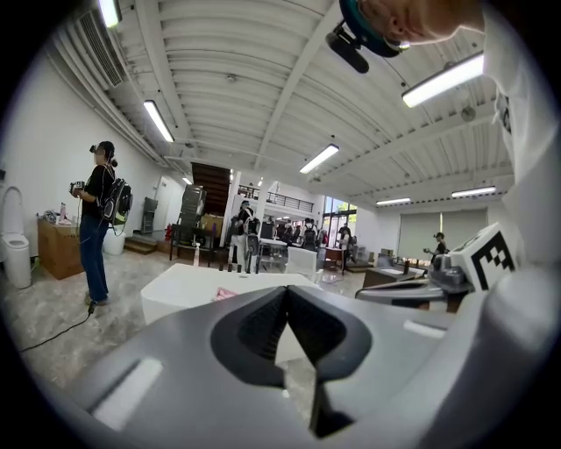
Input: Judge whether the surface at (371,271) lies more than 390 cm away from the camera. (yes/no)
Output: no
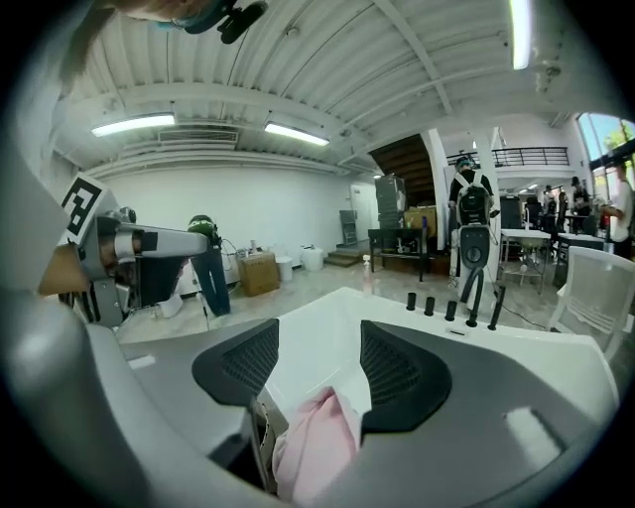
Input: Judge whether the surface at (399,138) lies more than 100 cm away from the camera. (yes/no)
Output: yes
